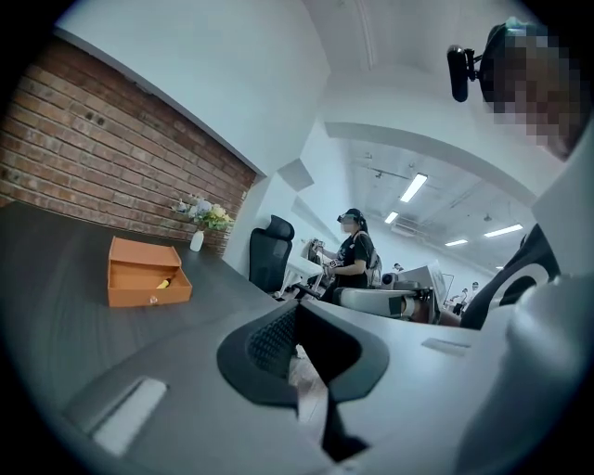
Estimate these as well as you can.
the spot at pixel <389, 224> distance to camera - 16.3 feet
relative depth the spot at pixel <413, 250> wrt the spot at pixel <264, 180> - 11.2 feet
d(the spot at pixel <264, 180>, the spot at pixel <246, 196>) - 0.7 feet
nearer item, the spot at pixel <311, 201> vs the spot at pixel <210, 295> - The spot at pixel <210, 295>
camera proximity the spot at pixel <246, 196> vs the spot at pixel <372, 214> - The spot at pixel <246, 196>
